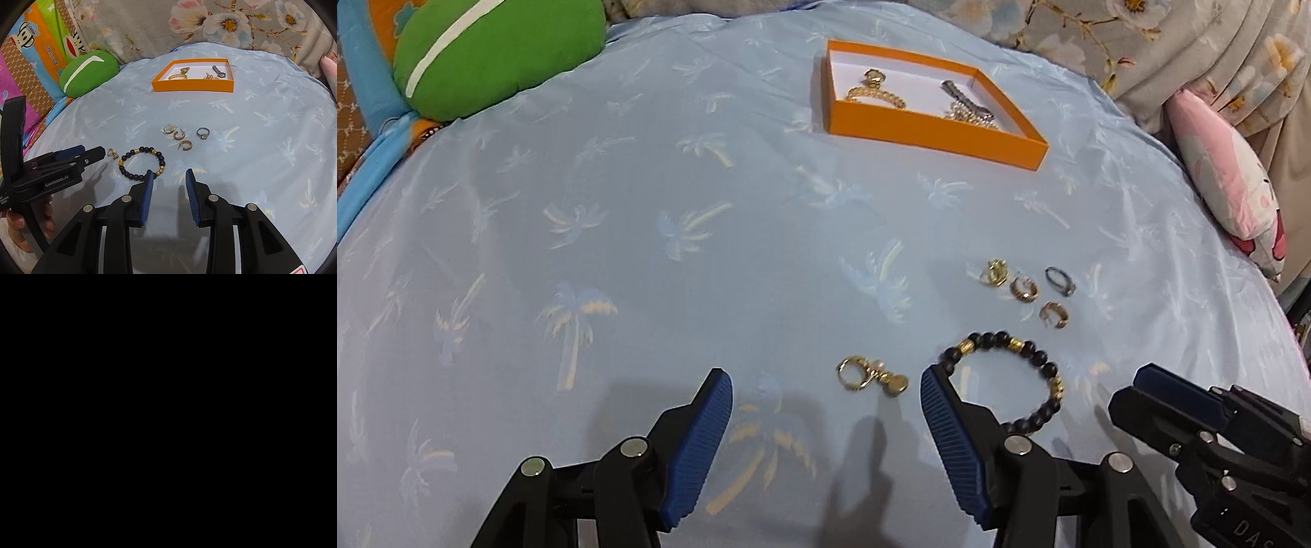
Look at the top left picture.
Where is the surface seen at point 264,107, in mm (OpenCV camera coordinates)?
(192, -69, 207)

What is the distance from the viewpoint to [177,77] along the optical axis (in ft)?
1.230

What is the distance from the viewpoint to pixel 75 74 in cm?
48.4

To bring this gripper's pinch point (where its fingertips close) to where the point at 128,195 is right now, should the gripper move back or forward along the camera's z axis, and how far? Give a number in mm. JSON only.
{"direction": "back", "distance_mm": 51}

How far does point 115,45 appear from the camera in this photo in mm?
515

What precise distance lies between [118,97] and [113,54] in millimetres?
453

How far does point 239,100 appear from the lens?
23.7 cm

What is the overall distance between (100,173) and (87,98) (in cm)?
44.6

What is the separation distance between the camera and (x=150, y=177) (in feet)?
0.353

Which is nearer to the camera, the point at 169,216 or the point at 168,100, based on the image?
the point at 169,216

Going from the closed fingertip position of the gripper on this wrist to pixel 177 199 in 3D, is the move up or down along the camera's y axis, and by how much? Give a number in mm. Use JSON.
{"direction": "down", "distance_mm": 28}

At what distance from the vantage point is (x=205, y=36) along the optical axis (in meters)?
0.418

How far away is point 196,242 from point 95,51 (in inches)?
36.14

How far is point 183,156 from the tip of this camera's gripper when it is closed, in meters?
0.051

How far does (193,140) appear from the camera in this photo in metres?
0.190

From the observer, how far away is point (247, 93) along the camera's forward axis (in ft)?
0.828

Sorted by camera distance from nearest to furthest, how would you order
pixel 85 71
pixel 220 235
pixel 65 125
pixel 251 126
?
pixel 220 235 < pixel 251 126 < pixel 65 125 < pixel 85 71

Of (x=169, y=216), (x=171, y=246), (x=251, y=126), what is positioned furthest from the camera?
(x=251, y=126)

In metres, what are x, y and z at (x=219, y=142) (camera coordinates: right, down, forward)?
(0.071, 0.002, 0.177)

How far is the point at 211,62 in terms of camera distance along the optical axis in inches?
15.23

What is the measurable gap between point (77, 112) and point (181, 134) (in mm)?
411

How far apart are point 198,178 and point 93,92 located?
0.579m

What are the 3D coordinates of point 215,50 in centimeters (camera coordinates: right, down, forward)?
(18.6, -36.5, 40.7)

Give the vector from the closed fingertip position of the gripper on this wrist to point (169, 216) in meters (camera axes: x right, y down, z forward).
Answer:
(0.000, 0.044, -0.005)

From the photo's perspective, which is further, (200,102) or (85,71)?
(85,71)

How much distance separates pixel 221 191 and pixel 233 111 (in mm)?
154

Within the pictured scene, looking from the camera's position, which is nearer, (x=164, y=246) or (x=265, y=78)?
(x=164, y=246)
